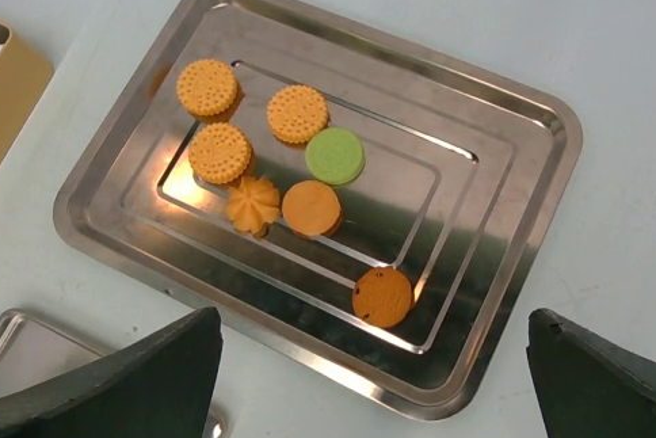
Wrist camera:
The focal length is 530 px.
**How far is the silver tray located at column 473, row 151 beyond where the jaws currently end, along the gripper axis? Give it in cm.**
23.7 cm

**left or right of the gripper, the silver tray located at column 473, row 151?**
Right

